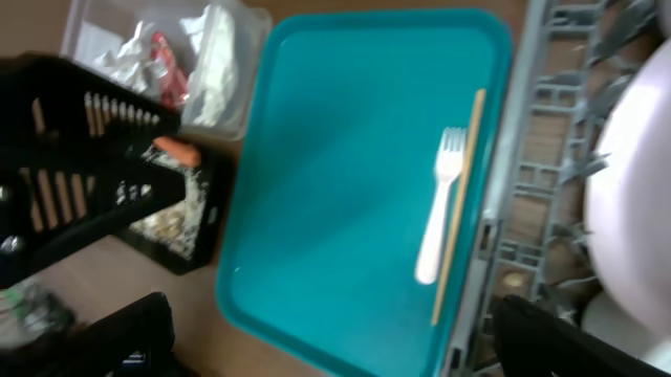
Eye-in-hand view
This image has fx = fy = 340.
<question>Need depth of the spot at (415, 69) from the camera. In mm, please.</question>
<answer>Estimated at 372 mm.</answer>
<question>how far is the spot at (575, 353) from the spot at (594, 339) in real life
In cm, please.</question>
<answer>It's about 0.6 cm.</answer>
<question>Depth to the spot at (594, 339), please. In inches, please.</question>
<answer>About 2.6 in.</answer>
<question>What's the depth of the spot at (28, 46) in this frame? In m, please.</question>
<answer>About 0.816 m.</answer>
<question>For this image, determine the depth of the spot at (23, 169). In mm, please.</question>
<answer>Estimated at 132 mm.</answer>
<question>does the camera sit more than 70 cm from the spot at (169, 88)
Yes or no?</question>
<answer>No.</answer>
